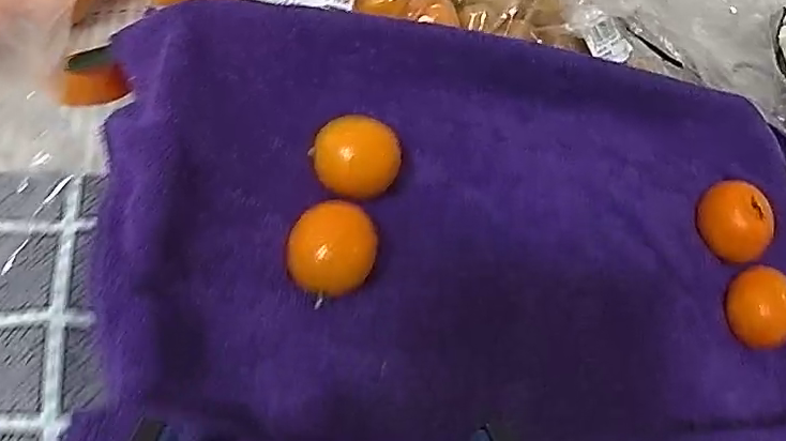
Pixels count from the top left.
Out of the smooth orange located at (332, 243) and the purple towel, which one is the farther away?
The more distant is the purple towel.
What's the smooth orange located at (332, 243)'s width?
Around 3.2 centimeters across.
